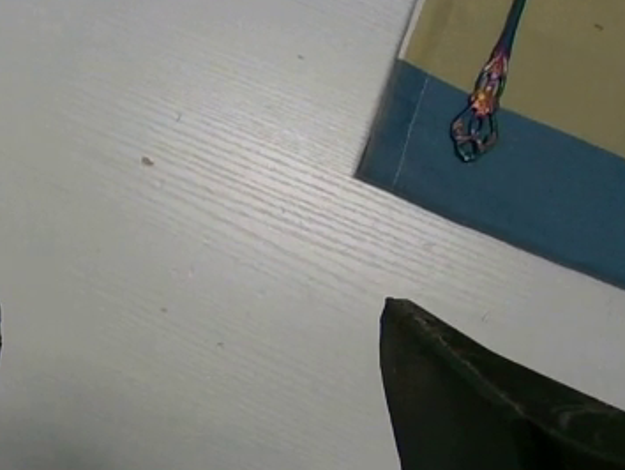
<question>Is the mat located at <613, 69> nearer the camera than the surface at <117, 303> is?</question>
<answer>no</answer>
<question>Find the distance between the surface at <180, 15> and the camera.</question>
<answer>It's roughly 0.372 meters from the lens.</answer>
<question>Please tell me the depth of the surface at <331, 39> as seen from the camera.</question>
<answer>Depth: 0.386 meters.</answer>
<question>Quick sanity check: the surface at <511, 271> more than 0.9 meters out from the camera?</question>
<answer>no</answer>
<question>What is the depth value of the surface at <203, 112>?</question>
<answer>I'd say 0.370 meters.</answer>
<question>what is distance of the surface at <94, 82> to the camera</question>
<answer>Looks like 0.361 meters.</answer>
